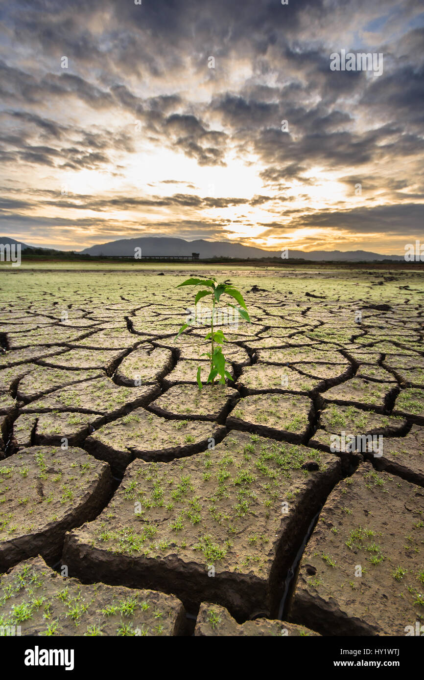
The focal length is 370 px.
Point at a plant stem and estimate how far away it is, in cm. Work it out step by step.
Pixel: (212, 336)
Edge pixels: (212, 385), (214, 295)
Apparent size = sqrt((214 - 212)^2 + (385 - 295)^2) = 90 px
Physical size: about 22.6 cm
Depth = focal length * physical size / apparent size = 370 * 22.6 / 90 = 92.9 cm
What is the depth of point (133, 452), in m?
0.716
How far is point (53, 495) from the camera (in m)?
0.615
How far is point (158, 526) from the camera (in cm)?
56.7
